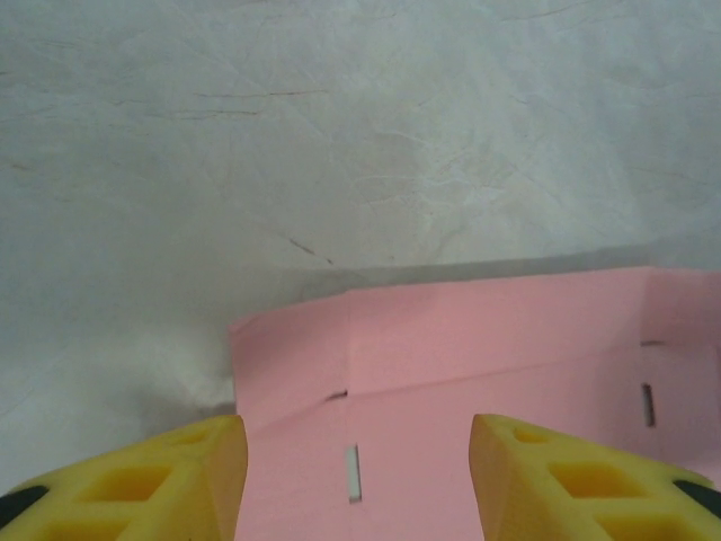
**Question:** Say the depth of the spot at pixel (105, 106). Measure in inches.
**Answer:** Its depth is about 5.7 in.

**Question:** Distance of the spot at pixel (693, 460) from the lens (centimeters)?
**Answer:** I'd estimate 21.3 cm.

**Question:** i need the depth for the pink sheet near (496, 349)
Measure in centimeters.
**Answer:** Approximately 18.4 cm.

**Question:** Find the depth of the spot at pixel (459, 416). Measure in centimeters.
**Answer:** The depth is 17.5 cm.

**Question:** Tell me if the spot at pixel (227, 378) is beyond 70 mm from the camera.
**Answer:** Yes

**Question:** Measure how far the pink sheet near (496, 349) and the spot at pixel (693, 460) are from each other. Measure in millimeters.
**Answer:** They're about 125 mm apart.

